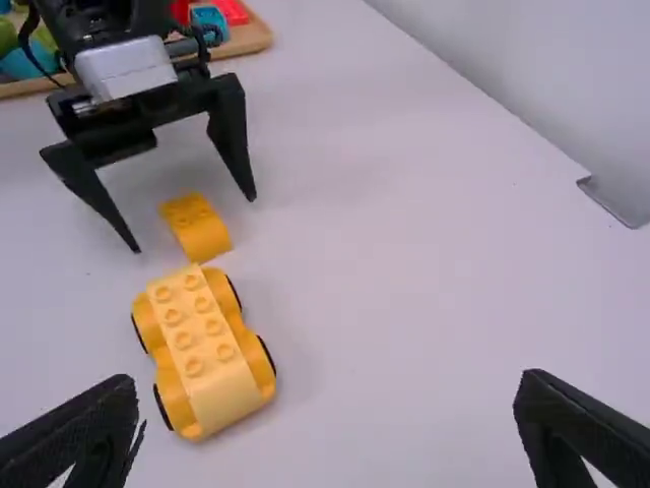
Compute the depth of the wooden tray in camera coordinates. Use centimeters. About 50.4 cm
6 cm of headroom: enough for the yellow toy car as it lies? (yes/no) Yes
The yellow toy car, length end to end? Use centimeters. About 8.6 cm
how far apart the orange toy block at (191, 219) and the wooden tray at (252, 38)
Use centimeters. About 33.1 cm
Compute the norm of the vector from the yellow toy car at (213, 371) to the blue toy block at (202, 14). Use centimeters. About 45.7 cm
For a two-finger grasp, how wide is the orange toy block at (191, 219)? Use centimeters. About 3.2 cm
